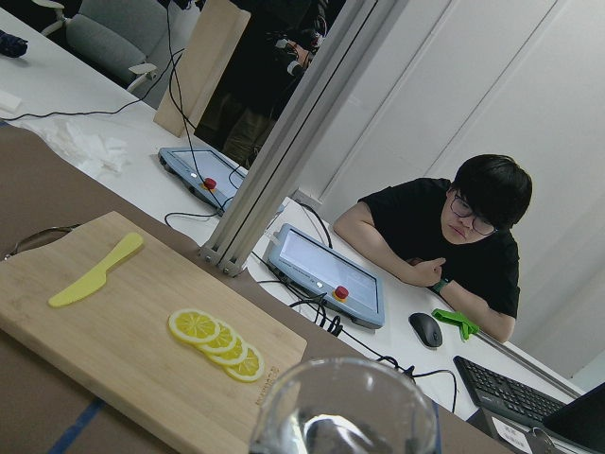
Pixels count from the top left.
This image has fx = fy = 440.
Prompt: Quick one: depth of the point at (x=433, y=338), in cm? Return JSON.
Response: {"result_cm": 106.3}

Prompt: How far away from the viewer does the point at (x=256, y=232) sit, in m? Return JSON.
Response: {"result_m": 0.626}

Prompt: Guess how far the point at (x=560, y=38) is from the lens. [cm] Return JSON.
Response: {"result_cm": 211.8}

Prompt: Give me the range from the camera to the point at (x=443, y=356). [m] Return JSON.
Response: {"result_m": 1.052}

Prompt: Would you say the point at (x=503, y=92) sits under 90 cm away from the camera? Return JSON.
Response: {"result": false}

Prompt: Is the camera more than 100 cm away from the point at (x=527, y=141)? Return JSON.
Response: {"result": true}

